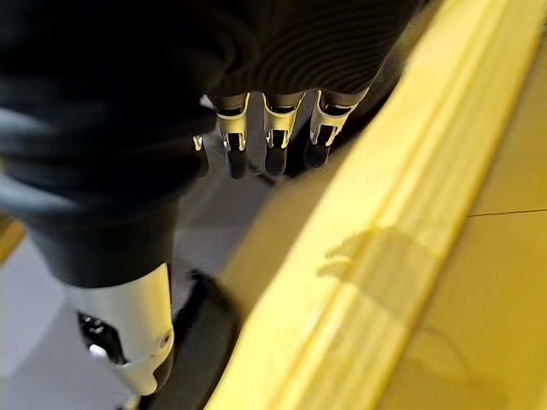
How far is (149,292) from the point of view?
0.231ft

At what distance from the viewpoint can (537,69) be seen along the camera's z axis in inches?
8.76

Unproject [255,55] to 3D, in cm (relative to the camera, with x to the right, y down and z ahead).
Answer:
(-0.1, -3.8, 6.3)

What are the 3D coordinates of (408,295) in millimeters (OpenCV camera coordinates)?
(99, 51, 181)

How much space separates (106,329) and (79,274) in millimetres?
19

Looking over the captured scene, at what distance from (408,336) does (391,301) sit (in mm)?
25

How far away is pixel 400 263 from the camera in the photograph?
0.182m

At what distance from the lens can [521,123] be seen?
0.690ft

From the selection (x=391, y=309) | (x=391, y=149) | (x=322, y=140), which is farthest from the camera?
(x=391, y=149)

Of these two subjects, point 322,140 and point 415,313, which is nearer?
point 322,140

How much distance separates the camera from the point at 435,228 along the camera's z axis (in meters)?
0.193

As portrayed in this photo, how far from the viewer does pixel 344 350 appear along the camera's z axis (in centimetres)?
16.3

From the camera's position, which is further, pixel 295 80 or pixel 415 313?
pixel 415 313

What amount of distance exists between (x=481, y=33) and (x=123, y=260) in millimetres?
323

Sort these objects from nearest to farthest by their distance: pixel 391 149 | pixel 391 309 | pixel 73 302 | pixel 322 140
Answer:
pixel 73 302, pixel 322 140, pixel 391 309, pixel 391 149

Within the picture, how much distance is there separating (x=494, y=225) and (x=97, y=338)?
0.236 metres

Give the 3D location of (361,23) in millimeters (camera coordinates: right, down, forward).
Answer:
(24, -47, 65)

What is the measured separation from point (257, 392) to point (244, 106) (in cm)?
18.3

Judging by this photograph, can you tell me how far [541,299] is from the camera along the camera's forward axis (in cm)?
14.7

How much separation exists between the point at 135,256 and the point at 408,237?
179 millimetres

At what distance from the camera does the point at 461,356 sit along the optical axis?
158mm

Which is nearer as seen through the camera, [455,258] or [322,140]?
[322,140]

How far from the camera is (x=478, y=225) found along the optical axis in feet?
0.626
